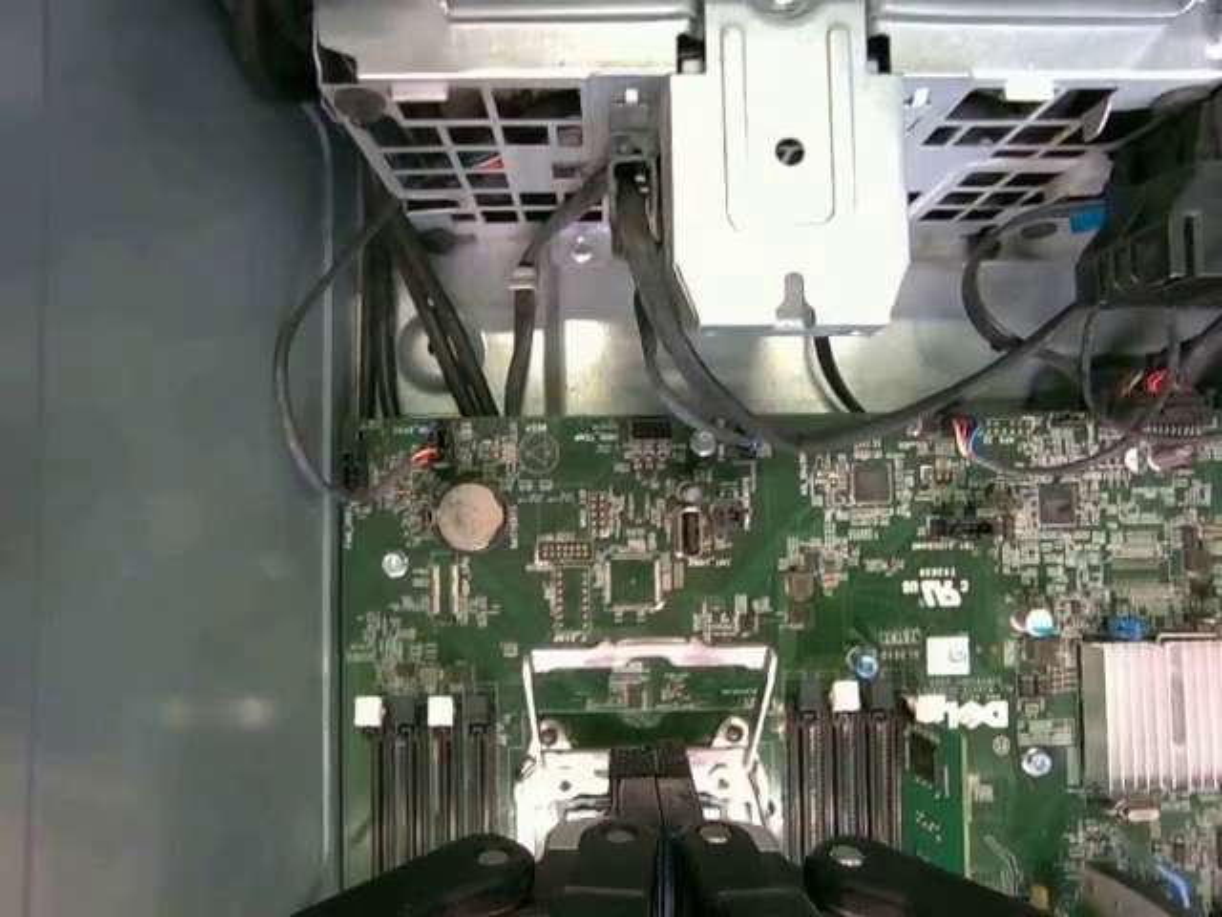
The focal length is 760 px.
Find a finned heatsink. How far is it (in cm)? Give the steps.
Pixel: (1146, 713)
Endpoints: (1151, 643), (1154, 790)
Span in the image = sqrt((1154 - 1151)**2 + (790 - 643)**2) = 147 px
True span ~ 4.3 cm
Distance from the camera = focal length * true span / span in the image = 760 * 4.3 / 147 = 22.2 cm
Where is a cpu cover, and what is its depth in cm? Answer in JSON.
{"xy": [650, 656], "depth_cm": 22.9}
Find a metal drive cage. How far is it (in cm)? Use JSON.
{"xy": [783, 155], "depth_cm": 15.5}
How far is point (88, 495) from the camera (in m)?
0.118
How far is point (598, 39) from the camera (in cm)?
15.7
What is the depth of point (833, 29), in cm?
15.5
